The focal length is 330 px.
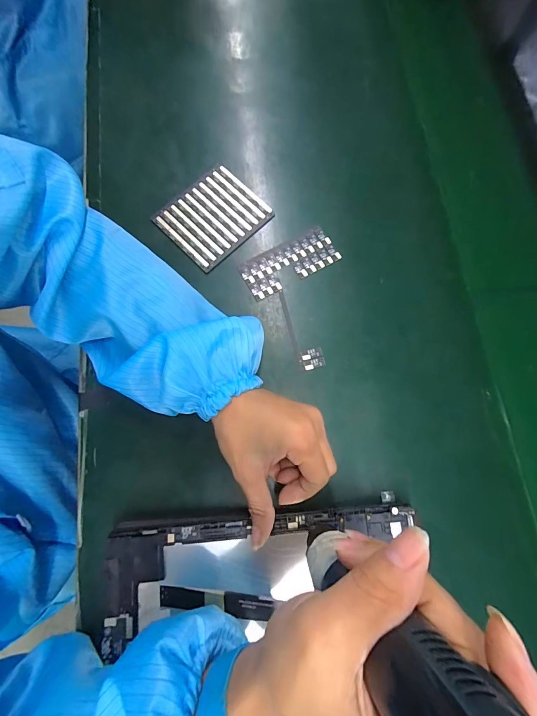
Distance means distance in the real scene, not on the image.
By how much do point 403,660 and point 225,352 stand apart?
0.650ft

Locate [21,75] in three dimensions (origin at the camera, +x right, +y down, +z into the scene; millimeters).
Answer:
(-404, -462, 534)

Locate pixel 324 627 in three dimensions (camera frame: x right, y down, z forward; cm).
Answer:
(2.2, 10.4, 12.6)

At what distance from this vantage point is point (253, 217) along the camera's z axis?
0.347 meters

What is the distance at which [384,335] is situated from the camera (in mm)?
326

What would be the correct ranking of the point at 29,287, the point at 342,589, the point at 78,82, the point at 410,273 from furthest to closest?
the point at 78,82 > the point at 410,273 > the point at 29,287 > the point at 342,589

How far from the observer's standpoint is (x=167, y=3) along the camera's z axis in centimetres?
47.2

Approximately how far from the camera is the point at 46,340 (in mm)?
427

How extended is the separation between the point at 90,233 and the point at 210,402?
6.71 inches

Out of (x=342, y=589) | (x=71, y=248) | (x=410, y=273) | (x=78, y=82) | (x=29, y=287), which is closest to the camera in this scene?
(x=342, y=589)

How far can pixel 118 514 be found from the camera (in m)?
0.282

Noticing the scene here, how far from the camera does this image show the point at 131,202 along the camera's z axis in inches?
13.68

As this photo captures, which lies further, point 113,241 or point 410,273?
point 410,273

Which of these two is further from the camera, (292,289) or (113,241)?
(292,289)

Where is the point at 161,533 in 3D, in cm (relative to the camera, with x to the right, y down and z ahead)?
(-8.4, 13.8, 25.7)

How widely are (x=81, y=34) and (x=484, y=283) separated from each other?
2.393ft

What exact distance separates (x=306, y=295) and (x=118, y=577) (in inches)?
11.37

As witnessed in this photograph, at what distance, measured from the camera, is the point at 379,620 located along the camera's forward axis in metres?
0.122

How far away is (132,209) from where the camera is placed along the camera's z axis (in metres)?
0.346

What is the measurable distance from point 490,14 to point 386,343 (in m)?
0.668

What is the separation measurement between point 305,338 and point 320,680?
0.807 feet

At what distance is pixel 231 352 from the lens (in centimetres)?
26.0

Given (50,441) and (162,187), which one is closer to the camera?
(50,441)
